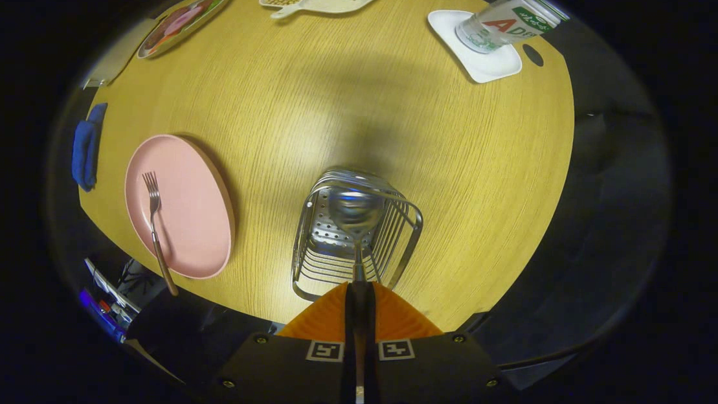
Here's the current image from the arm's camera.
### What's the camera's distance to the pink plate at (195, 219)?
Maybe 8.5in.

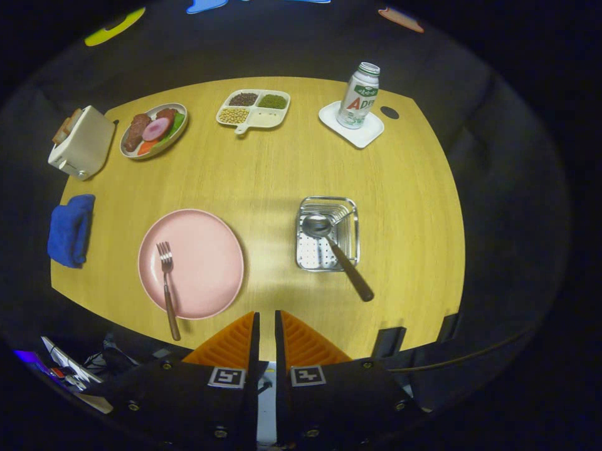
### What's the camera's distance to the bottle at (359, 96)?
Maybe 12.1in.

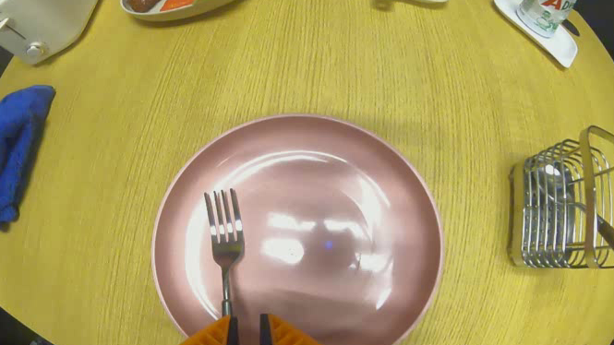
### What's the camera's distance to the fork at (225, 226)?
Maybe 8.1in.

